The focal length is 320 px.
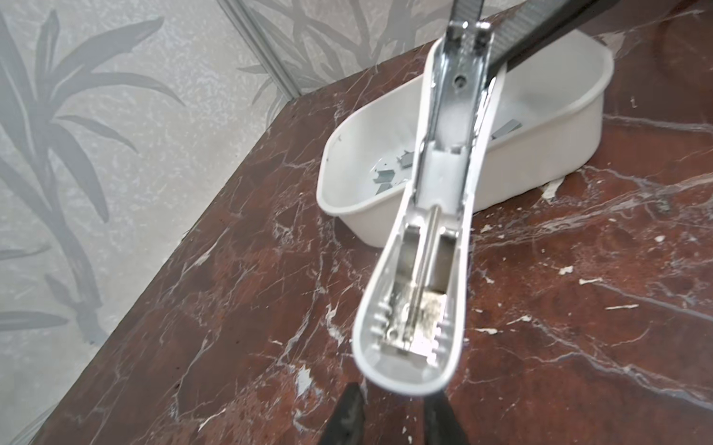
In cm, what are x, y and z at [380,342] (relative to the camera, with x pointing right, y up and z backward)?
(0.7, -3.0, -8.5)

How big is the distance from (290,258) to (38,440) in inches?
13.42

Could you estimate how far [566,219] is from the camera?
217mm

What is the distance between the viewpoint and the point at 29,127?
1.571 ft

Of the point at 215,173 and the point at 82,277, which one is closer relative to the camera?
the point at 82,277

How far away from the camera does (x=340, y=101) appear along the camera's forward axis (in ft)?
2.00

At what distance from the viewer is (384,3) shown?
629 mm

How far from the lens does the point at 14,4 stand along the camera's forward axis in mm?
480

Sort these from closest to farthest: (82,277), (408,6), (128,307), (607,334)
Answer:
(607,334) < (82,277) < (128,307) < (408,6)

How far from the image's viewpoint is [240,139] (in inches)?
28.70

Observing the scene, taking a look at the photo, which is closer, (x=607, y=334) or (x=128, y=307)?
(x=607, y=334)

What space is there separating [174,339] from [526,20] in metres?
0.43

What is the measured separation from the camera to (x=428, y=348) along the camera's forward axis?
84 millimetres

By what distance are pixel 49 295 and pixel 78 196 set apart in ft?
0.43

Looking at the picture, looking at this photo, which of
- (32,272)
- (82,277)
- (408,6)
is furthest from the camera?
(408,6)

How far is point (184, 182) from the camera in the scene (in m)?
0.62

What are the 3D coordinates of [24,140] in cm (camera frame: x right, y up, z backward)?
(-43.1, 10.1, -47.4)

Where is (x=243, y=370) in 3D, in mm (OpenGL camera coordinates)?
(-98, -123, -300)

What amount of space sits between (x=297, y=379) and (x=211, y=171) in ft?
1.69

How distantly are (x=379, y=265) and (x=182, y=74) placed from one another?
700mm

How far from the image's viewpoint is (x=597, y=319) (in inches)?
6.66

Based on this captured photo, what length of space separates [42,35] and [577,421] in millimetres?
730

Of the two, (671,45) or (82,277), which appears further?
(82,277)
